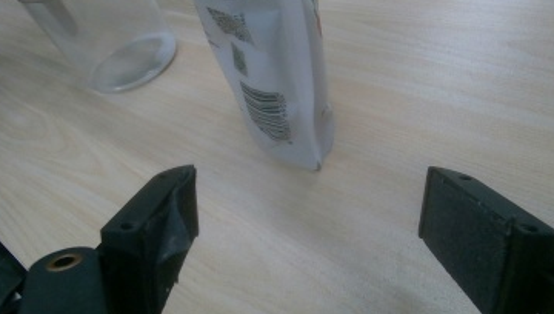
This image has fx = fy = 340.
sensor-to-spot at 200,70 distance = 0.251 metres
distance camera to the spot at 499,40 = 0.202 metres
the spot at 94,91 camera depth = 0.268 metres
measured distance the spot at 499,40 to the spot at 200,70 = 0.198 metres
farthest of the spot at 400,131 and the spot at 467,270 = the spot at 400,131
